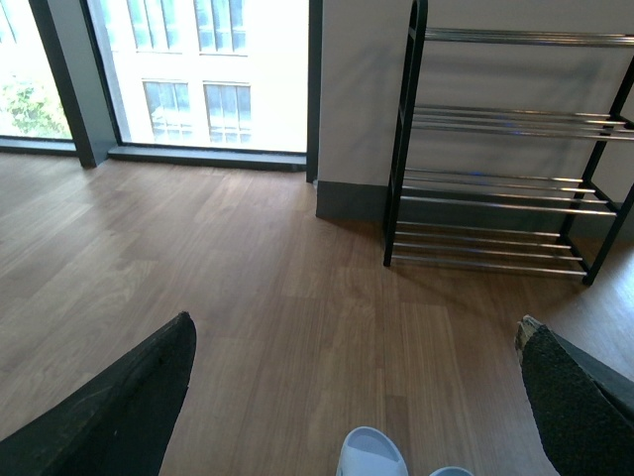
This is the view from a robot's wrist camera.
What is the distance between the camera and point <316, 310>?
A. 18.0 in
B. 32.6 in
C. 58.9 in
B. 32.6 in
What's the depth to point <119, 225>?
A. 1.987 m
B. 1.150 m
B. 1.150 m
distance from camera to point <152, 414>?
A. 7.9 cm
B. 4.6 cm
A. 7.9 cm
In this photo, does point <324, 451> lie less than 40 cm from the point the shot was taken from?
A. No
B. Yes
A. No
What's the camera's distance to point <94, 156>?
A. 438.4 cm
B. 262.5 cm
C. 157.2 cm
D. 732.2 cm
C. 157.2 cm
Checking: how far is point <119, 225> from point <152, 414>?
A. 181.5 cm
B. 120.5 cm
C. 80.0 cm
B. 120.5 cm
